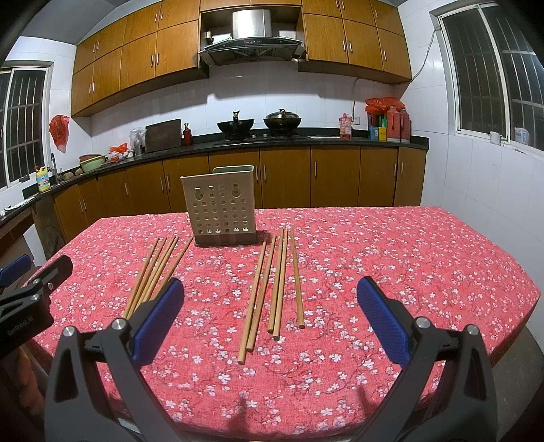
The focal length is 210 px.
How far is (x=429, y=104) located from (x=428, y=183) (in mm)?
772

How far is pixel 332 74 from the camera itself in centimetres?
168.8

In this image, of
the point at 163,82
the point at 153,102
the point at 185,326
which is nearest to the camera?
the point at 185,326

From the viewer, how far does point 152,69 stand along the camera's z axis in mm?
1246

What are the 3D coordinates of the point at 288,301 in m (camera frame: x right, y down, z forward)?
(0.023, 0.107, 0.265)

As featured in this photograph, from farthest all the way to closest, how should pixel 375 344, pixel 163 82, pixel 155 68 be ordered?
pixel 163 82 > pixel 155 68 > pixel 375 344

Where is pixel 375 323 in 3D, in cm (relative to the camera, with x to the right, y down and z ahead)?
(5.1, 5.0, 8.4)

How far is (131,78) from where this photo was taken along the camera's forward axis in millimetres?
1244

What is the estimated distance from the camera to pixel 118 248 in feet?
1.29

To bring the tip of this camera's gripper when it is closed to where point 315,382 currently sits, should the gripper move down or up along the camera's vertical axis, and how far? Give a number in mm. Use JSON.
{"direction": "down", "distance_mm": 120}

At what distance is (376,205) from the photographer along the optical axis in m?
1.68

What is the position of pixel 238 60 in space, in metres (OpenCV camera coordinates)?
(-0.311, -1.520, 1.519)

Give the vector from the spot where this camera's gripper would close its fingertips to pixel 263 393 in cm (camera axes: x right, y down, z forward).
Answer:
(-0.9, 12.5, 1.9)

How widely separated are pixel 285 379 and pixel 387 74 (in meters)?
2.32

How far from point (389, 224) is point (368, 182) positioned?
128.5 centimetres

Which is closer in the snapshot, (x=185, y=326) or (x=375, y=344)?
(x=375, y=344)

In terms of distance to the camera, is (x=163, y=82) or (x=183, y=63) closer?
(x=183, y=63)

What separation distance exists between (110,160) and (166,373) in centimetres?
235.9

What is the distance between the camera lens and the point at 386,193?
1635 mm

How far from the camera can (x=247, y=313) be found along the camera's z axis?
0.802ft

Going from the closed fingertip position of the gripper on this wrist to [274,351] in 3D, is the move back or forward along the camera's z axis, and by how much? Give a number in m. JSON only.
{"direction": "forward", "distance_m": 0.065}

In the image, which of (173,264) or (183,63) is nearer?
(173,264)

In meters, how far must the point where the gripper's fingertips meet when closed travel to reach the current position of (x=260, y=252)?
0.24

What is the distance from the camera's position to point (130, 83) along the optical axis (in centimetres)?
126.5

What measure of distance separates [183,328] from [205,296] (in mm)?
64

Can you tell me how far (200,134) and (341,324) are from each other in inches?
81.87

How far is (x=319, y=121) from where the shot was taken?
6.194ft
